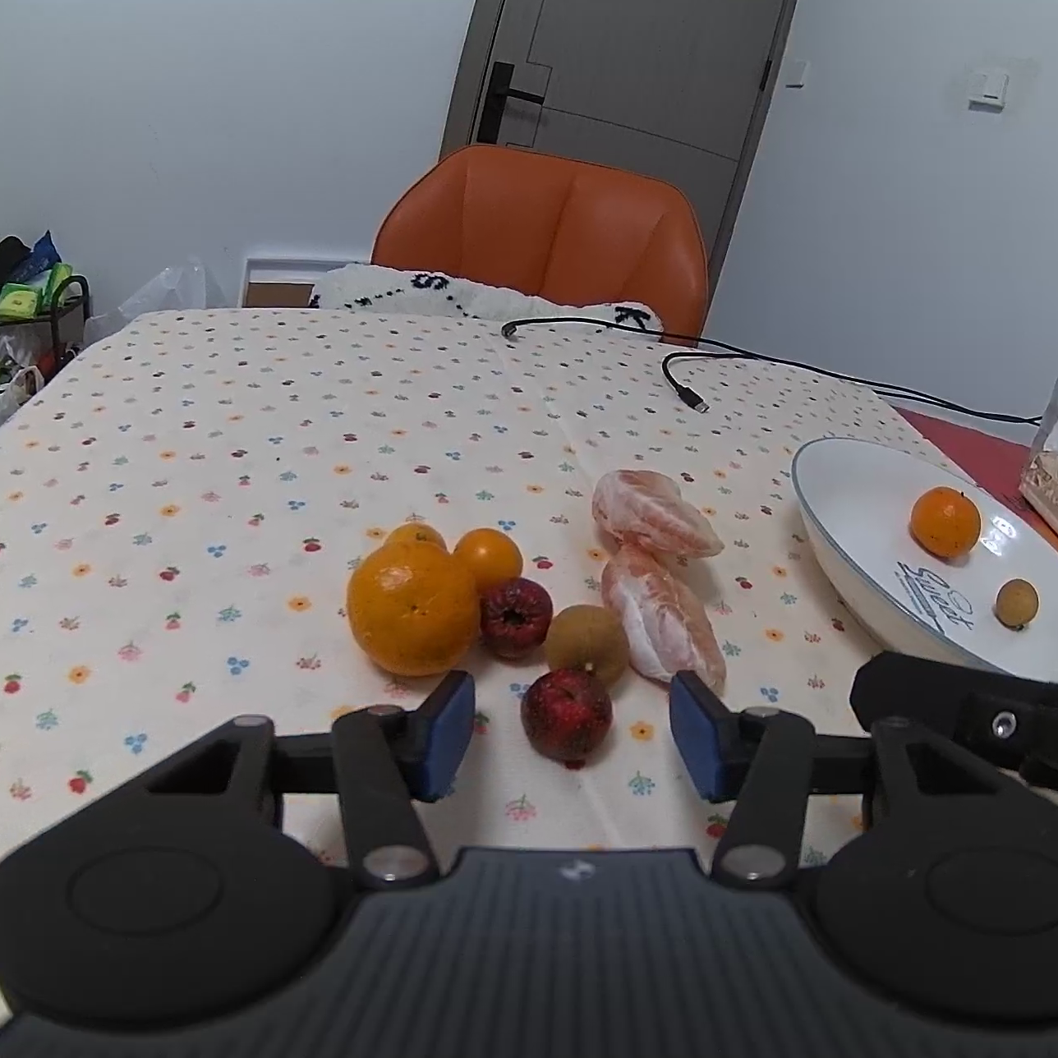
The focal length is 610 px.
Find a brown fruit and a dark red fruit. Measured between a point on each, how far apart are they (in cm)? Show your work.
Brown fruit: pixel (584, 637), depth ≈ 17.9 cm
Dark red fruit: pixel (566, 710), depth ≈ 15.9 cm
Gap across the image ≈ 1.8 cm
Depth gap = 17.9 − 15.9 = 2.0 cm
Distance = √(gap across the image² + depth gap²) = √(1.8² + 2.0²) = 2.7 cm
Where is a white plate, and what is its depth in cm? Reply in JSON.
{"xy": [858, 489], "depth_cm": 32.3}
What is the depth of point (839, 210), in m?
1.226
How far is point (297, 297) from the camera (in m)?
1.388
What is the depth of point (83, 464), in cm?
21.6
